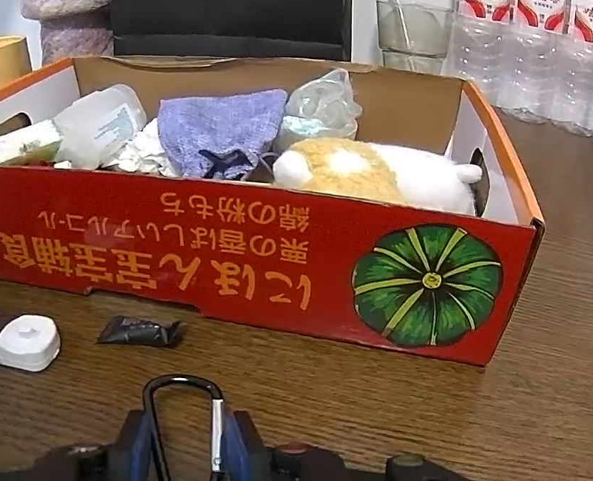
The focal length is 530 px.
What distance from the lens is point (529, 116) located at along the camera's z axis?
1.880 feet

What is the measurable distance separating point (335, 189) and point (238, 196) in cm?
6.4

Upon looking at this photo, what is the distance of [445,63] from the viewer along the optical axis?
22.07 inches

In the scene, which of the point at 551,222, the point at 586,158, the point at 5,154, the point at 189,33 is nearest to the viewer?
the point at 5,154

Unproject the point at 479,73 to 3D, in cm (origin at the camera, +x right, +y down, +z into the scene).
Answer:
(21.3, -18.9, 56.1)

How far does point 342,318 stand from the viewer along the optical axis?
223 mm

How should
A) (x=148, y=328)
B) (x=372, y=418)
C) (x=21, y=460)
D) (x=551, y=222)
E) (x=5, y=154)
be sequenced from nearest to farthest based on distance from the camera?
(x=21, y=460) < (x=372, y=418) < (x=148, y=328) < (x=5, y=154) < (x=551, y=222)

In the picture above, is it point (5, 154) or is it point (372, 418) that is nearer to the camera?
point (372, 418)

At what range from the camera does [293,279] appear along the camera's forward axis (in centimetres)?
21.7

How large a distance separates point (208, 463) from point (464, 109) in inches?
11.95

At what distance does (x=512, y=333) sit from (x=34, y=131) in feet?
0.939

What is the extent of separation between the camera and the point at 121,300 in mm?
246

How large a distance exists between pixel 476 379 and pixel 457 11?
450 mm

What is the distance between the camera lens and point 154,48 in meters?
0.550

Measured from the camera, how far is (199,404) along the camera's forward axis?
0.197 m

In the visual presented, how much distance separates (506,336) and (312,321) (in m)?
0.099

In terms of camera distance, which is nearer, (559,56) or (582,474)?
(582,474)

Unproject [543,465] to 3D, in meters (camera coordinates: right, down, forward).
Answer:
(0.101, 0.083, 0.180)

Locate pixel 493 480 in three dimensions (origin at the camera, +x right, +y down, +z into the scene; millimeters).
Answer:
(77, 85, 174)

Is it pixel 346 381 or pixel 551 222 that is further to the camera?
pixel 551 222

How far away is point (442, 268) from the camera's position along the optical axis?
0.200m

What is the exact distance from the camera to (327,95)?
356mm

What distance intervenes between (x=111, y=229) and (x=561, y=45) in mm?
523
